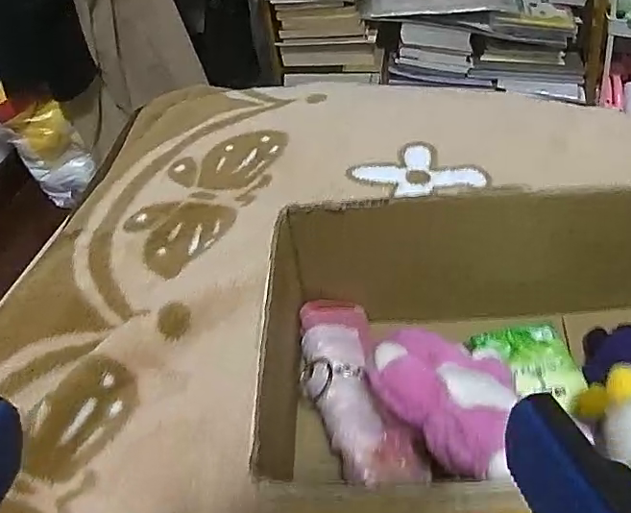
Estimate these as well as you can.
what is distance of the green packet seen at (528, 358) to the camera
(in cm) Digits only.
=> 30.7
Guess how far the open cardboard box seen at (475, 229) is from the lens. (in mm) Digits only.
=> 308
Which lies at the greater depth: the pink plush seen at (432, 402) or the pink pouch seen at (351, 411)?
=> pink pouch
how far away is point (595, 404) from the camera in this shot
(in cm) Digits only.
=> 25.1
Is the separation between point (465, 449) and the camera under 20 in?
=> yes
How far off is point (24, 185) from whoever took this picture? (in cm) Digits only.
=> 129.6
